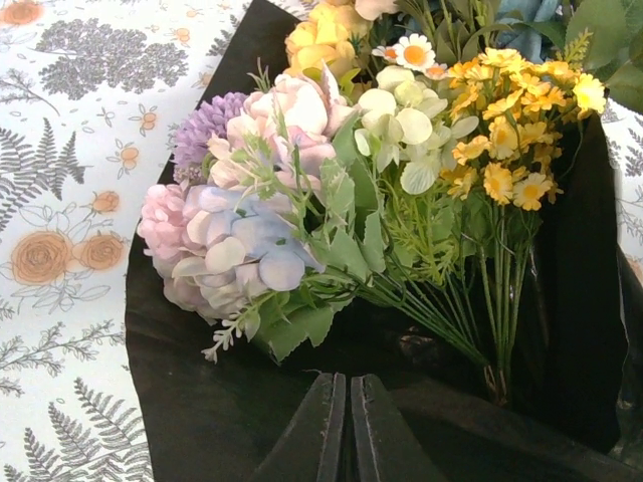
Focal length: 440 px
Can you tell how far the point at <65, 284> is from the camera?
The point at <65, 284> sits about 30.9 cm away.

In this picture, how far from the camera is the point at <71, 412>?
Roughly 27.9 cm.

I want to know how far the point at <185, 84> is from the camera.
It's roughly 37.8 cm from the lens.

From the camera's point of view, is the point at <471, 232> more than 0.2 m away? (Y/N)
Y

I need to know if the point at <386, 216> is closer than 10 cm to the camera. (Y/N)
N

